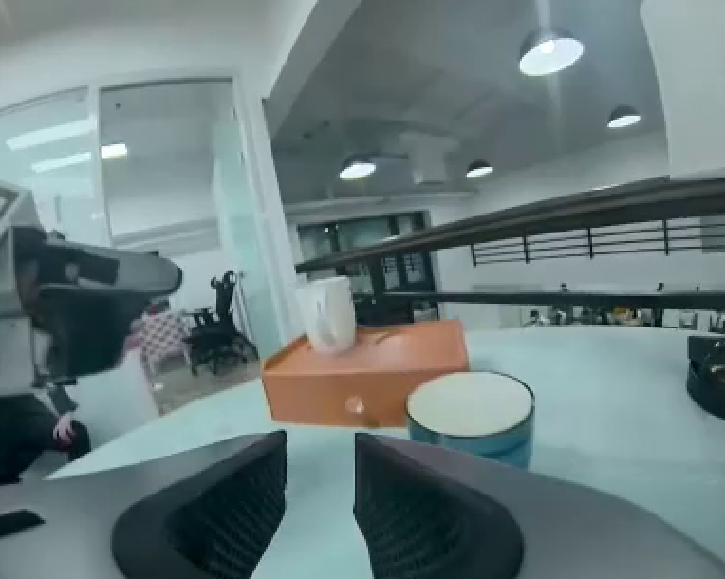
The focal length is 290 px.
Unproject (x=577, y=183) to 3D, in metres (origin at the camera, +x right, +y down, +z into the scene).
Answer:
(3.964, -1.929, 4.562)

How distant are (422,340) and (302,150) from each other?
4.838m

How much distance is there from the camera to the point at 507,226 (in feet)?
2.309

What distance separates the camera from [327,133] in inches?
168.52

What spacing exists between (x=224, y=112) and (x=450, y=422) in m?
2.312

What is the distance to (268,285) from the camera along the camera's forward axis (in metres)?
1.707

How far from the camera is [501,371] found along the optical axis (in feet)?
1.212

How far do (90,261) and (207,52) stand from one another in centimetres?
218.4

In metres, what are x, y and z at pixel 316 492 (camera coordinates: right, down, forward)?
(-0.036, 0.175, 0.212)

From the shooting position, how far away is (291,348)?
0.395 meters

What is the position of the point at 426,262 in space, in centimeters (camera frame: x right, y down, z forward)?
(153.5, -64.0, 690.5)

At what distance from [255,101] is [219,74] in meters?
0.308

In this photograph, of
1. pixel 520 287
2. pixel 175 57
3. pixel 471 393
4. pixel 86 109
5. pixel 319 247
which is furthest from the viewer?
pixel 520 287

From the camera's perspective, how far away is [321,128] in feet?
13.529

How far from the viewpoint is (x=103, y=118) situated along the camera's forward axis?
1237 mm

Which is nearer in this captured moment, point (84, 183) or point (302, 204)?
point (84, 183)

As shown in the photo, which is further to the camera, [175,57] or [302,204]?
[302,204]

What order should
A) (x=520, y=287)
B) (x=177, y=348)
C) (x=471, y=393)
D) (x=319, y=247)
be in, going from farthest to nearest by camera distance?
(x=520, y=287)
(x=319, y=247)
(x=177, y=348)
(x=471, y=393)

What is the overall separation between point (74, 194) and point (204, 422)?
1695mm

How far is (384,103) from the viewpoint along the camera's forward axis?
12.636 ft

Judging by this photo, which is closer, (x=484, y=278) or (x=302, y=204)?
(x=302, y=204)

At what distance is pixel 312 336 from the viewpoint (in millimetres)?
371

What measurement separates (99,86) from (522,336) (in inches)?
92.02
